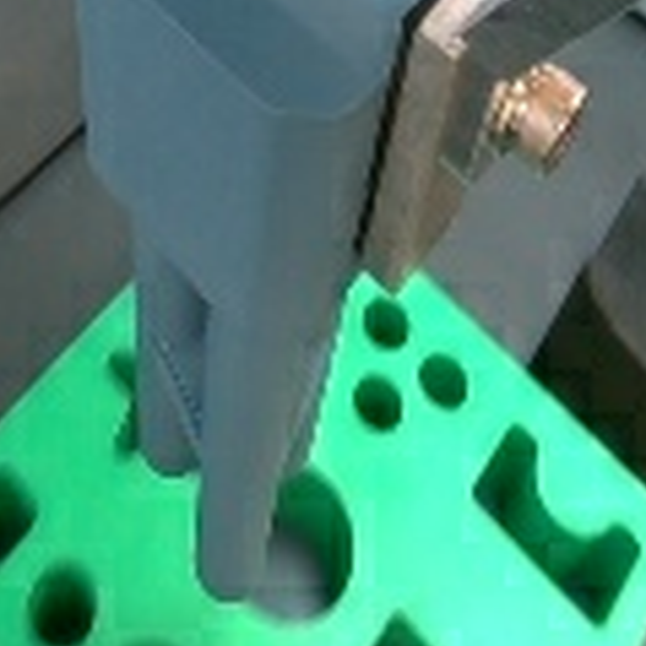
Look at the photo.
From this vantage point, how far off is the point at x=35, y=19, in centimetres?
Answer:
44.1 cm
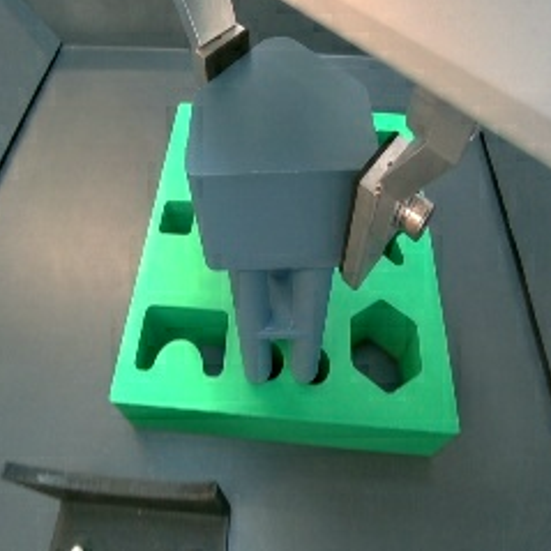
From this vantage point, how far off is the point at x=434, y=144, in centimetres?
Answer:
9.3 cm
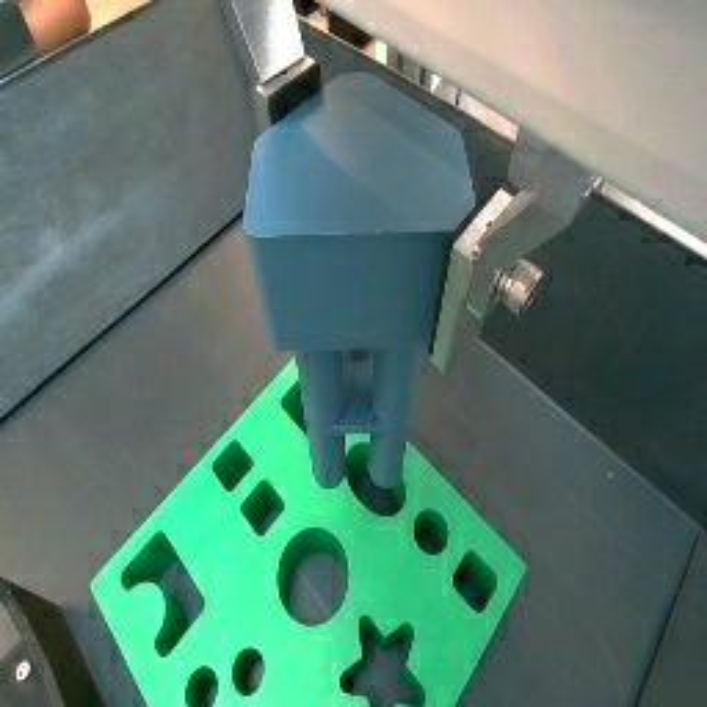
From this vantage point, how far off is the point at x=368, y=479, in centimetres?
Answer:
39.3 cm
